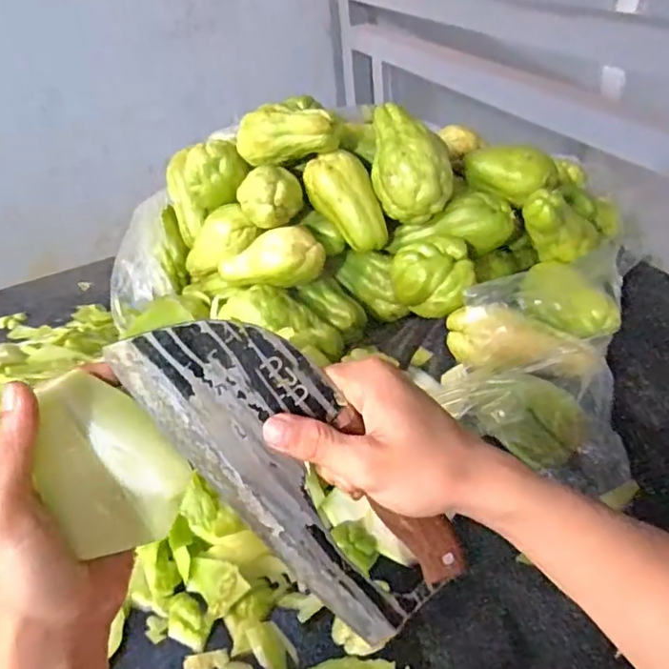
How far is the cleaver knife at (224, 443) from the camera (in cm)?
30.9
